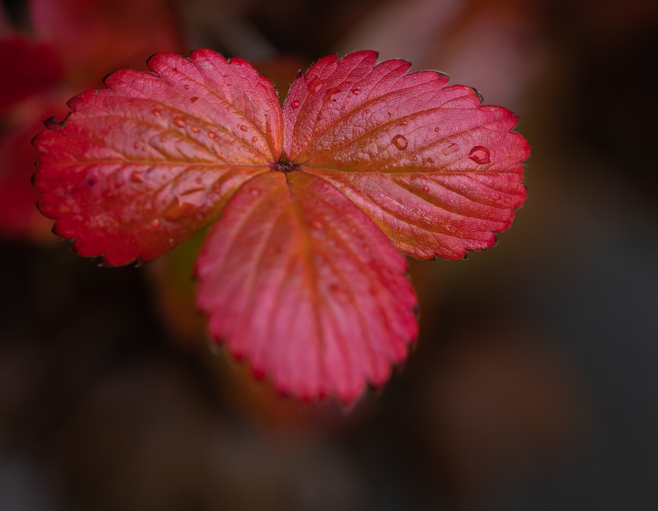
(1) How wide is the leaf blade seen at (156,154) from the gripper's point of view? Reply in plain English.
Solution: Roughly 2.8 centimetres.
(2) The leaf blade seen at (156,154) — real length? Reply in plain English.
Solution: 4.1 centimetres, roughly.
